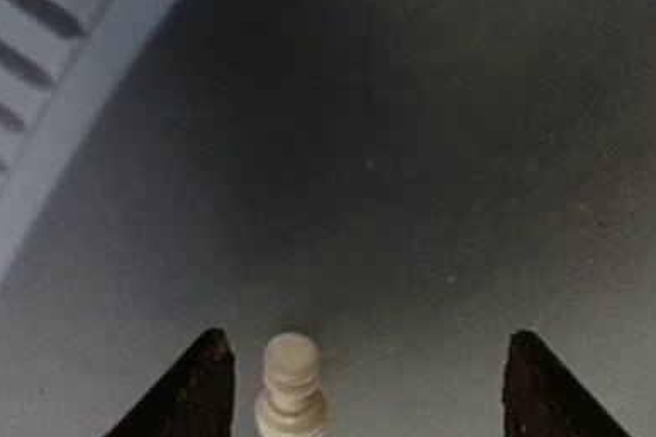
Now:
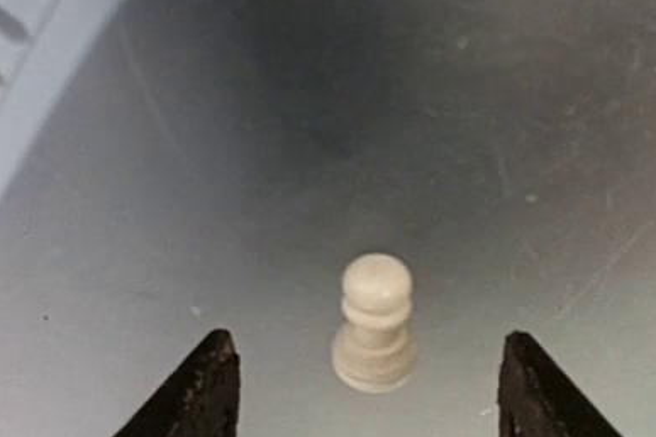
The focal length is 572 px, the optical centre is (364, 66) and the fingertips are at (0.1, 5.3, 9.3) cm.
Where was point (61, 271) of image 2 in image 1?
[53, 353]
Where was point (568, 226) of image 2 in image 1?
[490, 298]
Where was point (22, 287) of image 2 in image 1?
[18, 367]
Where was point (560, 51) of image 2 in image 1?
[458, 164]
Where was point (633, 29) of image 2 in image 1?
[524, 139]
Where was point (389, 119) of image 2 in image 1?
[313, 228]
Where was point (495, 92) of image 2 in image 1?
[404, 200]
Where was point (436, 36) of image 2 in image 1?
[346, 161]
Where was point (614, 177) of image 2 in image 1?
[526, 256]
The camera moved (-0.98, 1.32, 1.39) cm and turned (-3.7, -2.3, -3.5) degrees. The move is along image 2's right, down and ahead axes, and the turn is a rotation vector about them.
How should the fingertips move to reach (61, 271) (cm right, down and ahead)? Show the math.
Same point in image 1: (53, 353)
Lens distortion: too large to triangulate
Depth by eye ~ 10.3 cm
Right of the camera ~ -6.3 cm
Down from the camera ~ 4.3 cm
From the fingertips = (right, down, depth) - fingertips = (-6.3, 4.3, 10.3) - (0.1, 5.3, 9.3) = (-6.4, -1.0, 1.0) cm
Between the fingers? no
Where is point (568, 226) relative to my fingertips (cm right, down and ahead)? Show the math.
Same point in image 1: (490, 298)
Lens distortion: too large to triangulate
Depth by eye ~ 9.8 cm
Right of the camera ~ 3.7 cm
Down from the camera ~ 2.9 cm
From the fingertips = (right, down, depth) - fingertips = (3.7, 2.9, 9.8) - (0.1, 5.3, 9.3) = (3.6, -2.4, 0.5) cm
Between the fingers? no
